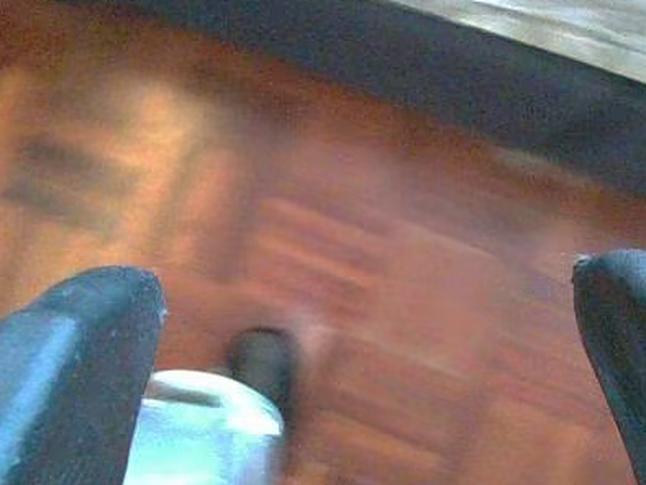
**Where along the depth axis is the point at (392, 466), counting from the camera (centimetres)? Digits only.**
68

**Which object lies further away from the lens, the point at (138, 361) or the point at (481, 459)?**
point at (481, 459)

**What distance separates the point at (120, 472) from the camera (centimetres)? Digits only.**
9

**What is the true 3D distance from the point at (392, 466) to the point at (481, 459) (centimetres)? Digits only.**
9

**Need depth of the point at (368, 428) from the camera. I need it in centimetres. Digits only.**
68

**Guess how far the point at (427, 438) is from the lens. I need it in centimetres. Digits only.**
68

